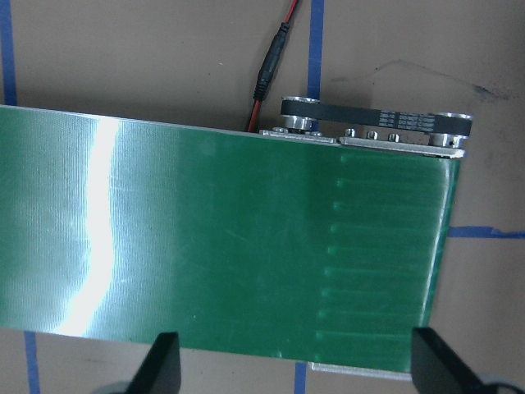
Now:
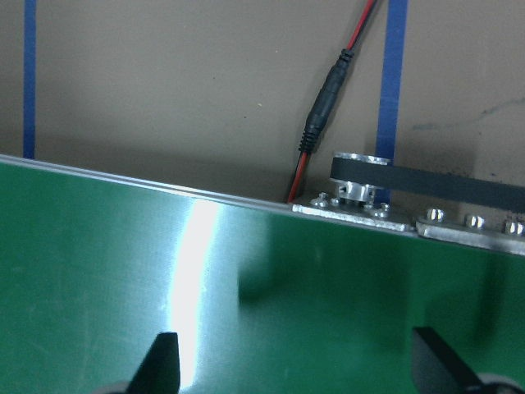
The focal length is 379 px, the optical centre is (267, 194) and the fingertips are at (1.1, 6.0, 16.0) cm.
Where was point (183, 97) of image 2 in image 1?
[157, 57]
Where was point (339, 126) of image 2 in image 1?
[280, 80]
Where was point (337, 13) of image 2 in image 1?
out of view
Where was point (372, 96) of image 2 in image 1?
[302, 58]
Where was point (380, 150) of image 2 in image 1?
[309, 96]
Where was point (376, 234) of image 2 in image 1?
[316, 146]
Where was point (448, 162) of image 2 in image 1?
[354, 103]
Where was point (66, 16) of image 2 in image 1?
out of view
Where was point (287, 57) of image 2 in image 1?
[240, 27]
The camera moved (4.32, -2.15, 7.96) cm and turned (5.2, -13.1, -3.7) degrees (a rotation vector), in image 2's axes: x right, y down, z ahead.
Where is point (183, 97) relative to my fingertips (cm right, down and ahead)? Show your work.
Same point in image 1: (157, 57)
Lens distortion: small
With the camera's turn undone = (157, 57) rotated by (-5.2, 13.1, 3.7) degrees = (256, 95)
Shift in x = 256 - 183 = 73 px
Pixels from centre = 256 - 267 = -11 px
Depth = (focal length · move right - pixels from centre · move ahead) / shift = (379 · 4.32 - (-11) · 7.96) / 73 = (1637.28 - (-87.56)) / 73 = 1724.84 / 73 = 23.6 cm
Right of the camera = (x - centre x) · depth / focal length = (183 - 267) · 23.6 / 379 = -5.2 cm
Down from the camera = (y - centre y) · depth / focal length = (97 - 194) · 23.6 / 379 = -6.0 cm
Offset = (right, down, depth) - fingertips = (-5.2, -6.0, 23.6) - (1.1, 6.0, 16.0) = (-6.3, -12.0, 7.6) cm
Between the fingers? no
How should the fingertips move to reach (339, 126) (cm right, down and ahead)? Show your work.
Same point in image 1: (280, 80)
Lens distortion: small
With the camera's turn undone = (280, 80) rotated by (-5.2, 13.1, 3.7) degrees = (374, 117)
Shift in x = 374 - 339 = 35 px
Pixels from centre = 374 - 267 = 107 px
Depth = (focal length · move right - pixels from centre · move ahead) / shift = (379 · 4.32 - 107 · 7.96) / 35 = (1637.28 - 851.72) / 35 = 785.56 / 35 = 22.4 cm
Right of the camera = (x - centre x) · depth / focal length = (339 - 267) · 22.4 / 379 = 4.3 cm
Down from the camera = (y - centre y) · depth / focal length = (126 - 194) · 22.4 / 379 = -4.0 cm
Offset = (right, down, depth) - fingertips = (4.3, -4.0, 22.4) - (1.1, 6.0, 16.0) = (3.2, -10.0, 6.4) cm
Between the fingers? no
